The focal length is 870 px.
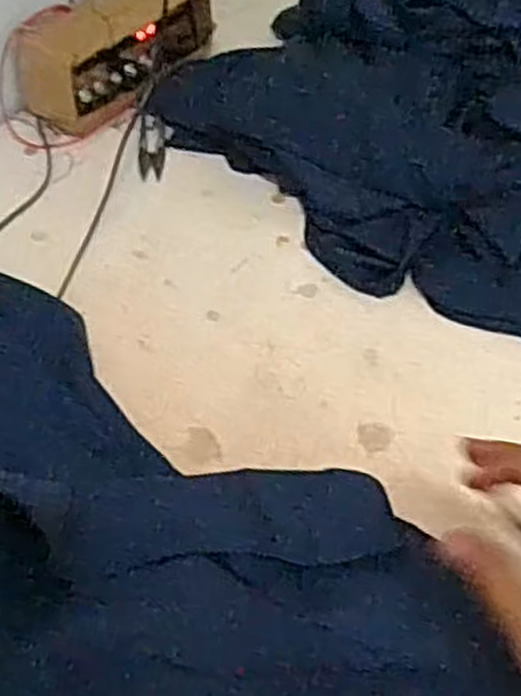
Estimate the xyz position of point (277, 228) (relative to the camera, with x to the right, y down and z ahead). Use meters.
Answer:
(0.012, -0.093, 0.660)

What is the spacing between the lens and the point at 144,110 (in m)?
0.739

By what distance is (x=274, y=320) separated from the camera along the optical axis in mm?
603

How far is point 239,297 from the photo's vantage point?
617 millimetres

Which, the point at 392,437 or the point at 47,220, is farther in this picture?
the point at 47,220

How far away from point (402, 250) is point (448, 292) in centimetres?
4.7

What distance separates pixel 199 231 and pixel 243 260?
0.048 meters

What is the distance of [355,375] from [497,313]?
0.368ft

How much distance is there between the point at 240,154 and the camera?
70.6 cm

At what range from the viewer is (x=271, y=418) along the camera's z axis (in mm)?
553

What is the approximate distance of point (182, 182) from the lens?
0.695 m

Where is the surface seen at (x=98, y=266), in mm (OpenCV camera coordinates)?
(-120, -61, 633)

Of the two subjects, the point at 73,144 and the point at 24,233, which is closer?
the point at 24,233

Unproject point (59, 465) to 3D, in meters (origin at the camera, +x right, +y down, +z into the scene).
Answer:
(-0.101, 0.059, 0.436)

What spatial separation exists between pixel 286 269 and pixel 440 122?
17.2 cm

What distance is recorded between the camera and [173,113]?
0.733 metres

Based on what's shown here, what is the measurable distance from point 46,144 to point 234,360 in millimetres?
286

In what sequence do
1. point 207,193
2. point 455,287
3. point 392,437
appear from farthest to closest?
point 207,193, point 455,287, point 392,437

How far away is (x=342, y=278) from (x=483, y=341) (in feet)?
0.355

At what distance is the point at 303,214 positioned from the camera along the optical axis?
2.191 ft

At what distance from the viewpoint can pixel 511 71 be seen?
677 mm

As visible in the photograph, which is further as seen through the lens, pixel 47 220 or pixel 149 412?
pixel 47 220

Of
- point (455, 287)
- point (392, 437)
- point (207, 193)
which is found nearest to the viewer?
point (392, 437)
